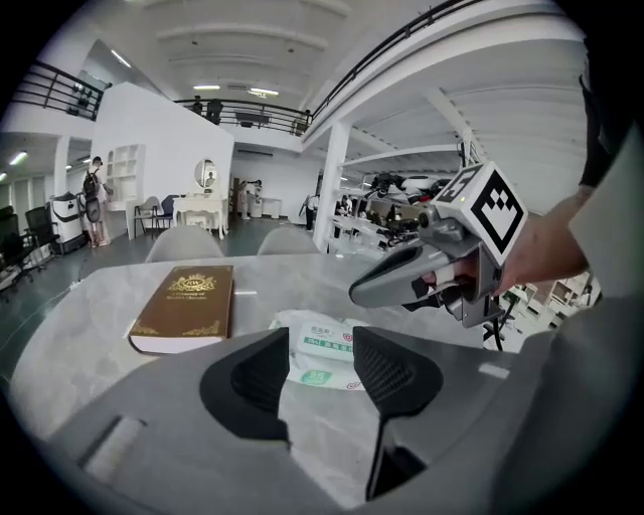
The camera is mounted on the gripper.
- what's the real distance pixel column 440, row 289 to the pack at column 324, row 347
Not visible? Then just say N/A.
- 170 millimetres
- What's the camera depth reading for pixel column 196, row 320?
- 181 millimetres
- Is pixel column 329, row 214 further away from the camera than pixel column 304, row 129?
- no
